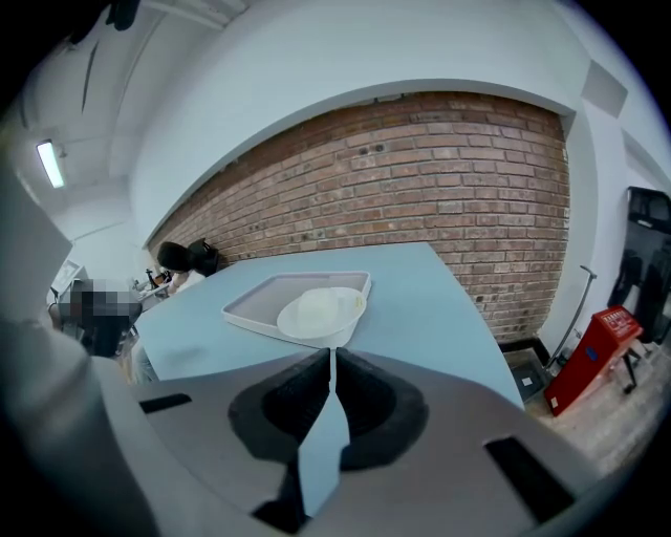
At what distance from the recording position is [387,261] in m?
0.52

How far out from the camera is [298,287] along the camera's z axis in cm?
41.1

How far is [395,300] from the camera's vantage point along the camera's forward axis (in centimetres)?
30.7

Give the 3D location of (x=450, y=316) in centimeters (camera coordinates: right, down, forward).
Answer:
(19.4, 7.8, 22.7)

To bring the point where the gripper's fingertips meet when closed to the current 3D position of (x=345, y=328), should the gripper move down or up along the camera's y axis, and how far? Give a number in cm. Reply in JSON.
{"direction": "down", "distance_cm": 3.2}

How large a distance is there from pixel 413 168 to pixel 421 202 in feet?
0.51

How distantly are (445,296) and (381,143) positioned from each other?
2.215ft

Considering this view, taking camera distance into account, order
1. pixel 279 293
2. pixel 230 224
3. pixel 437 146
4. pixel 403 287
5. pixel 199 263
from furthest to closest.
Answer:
pixel 230 224
pixel 199 263
pixel 437 146
pixel 279 293
pixel 403 287

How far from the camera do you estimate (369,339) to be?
226 millimetres

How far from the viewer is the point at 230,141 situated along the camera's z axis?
2.083ft

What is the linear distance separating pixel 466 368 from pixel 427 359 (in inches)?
1.97

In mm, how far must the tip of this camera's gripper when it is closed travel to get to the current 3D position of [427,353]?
157

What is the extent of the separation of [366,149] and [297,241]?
59.5 centimetres

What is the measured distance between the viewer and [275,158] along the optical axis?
2.438 ft

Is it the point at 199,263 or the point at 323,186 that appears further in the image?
the point at 199,263

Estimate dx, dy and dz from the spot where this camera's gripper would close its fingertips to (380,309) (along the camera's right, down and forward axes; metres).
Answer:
(0.092, 0.023, 0.183)

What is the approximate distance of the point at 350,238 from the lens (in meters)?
0.78

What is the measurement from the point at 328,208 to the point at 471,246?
0.71 meters

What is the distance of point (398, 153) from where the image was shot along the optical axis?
567 millimetres

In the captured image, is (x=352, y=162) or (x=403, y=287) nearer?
(x=403, y=287)

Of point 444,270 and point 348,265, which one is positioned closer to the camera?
point 444,270

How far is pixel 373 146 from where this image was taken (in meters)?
0.59

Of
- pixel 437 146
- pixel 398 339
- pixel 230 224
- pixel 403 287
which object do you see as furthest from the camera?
pixel 230 224

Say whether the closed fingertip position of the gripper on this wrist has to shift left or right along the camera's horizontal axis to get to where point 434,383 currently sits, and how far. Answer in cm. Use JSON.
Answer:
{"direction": "right", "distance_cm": 5.2}

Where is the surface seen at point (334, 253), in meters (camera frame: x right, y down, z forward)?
(-0.001, -0.078, 0.742)

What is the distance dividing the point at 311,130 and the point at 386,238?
655mm

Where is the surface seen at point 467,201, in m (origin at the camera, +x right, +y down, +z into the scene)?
(0.574, -0.296, 0.541)
